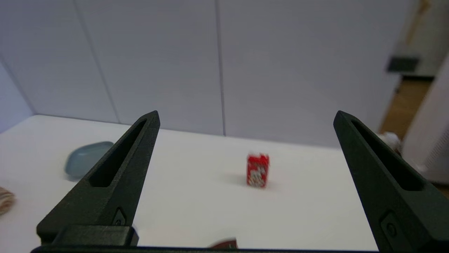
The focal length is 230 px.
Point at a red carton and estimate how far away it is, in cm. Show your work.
Pixel: (257, 164)
Opposite edges: (246, 170), (268, 171)
Size in the image = sqrt((268 - 246)^2 + (171 - 170)^2) = 22 px
True size ≈ 5.1 cm
Depth = focal length * true size / size in the image = 230 * 5.1 / 22 = 53.3 cm
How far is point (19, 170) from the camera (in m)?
0.667
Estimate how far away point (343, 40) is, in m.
0.515
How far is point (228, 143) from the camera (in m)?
0.755
